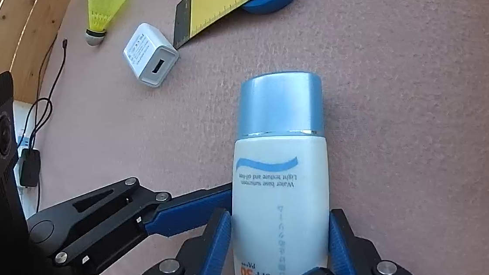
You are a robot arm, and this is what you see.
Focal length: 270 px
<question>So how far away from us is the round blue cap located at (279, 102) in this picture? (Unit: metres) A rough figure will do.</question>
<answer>The range from the camera to the round blue cap located at (279, 102) is 0.11 m.</answer>
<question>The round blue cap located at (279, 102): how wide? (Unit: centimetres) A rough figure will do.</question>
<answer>The real width of the round blue cap located at (279, 102) is roughly 4 cm.</answer>
